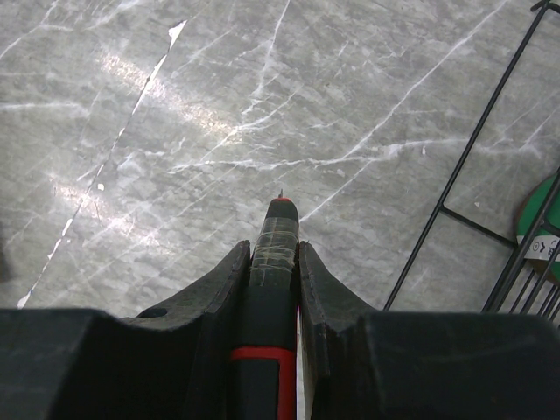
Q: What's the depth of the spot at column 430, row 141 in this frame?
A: 336mm
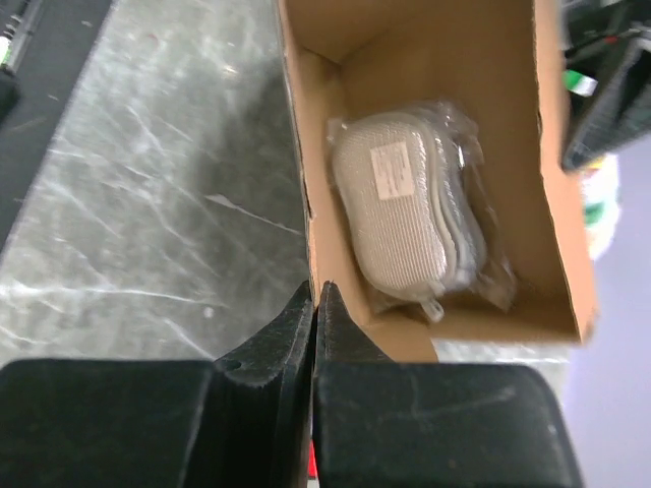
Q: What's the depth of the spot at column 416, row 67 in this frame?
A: 294mm
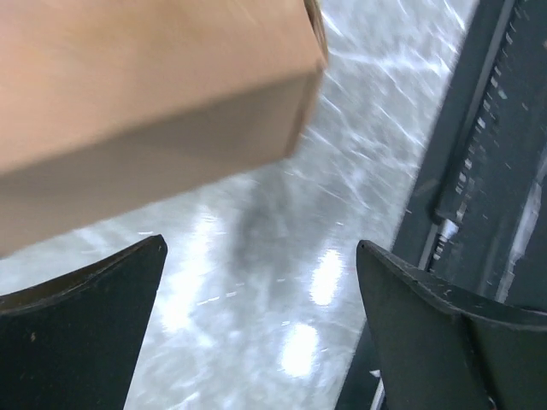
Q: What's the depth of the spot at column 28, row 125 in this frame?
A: 104mm
